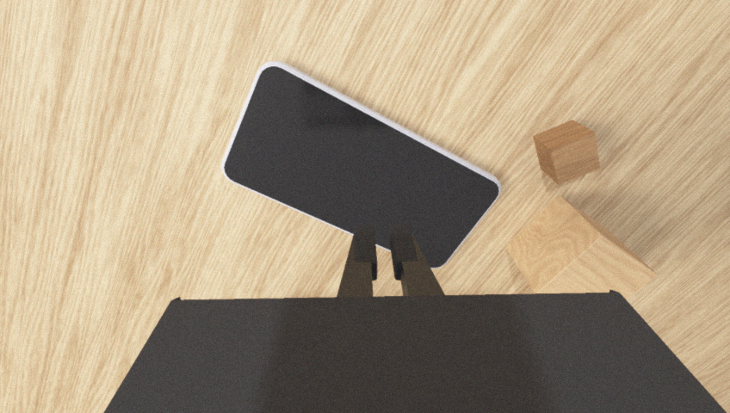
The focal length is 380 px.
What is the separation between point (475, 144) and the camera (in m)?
0.23

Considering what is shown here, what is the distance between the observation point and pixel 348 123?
213mm

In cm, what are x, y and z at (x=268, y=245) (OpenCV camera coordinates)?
(-6.7, 2.7, 26.1)

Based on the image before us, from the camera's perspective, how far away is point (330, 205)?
238mm

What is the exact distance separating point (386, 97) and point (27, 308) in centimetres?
30.5

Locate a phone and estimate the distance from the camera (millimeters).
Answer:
[353,165], 225 millimeters

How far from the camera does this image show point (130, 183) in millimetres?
236

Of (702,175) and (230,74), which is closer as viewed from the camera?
(230,74)

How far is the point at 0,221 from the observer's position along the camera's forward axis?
0.25m

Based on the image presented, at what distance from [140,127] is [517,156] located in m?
0.23

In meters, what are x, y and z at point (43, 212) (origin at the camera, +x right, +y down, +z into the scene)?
(-0.207, 0.004, 0.244)

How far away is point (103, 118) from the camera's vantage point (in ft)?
0.71

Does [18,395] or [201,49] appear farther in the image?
[18,395]

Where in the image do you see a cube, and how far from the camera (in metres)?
[567,151], 0.208 metres

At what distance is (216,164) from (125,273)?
4.49 inches

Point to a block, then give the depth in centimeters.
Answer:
(575, 255), 21.3 centimeters

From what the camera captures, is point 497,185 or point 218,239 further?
point 218,239

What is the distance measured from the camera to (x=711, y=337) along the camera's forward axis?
1.042 feet

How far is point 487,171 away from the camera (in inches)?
9.39

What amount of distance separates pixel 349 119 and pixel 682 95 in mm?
192
